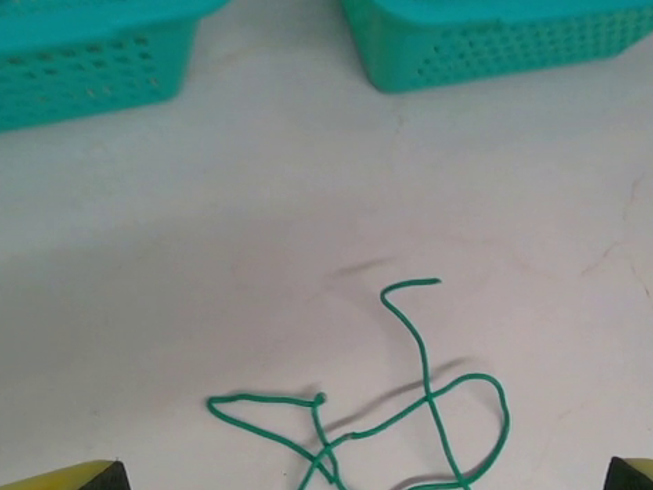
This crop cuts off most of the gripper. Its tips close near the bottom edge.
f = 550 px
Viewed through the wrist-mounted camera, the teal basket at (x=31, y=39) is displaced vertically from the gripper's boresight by 6.7 centimeters up.
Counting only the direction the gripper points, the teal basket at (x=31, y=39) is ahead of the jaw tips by 15.4 centimeters.
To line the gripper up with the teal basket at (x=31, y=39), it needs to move 12.7 centimeters to the left.
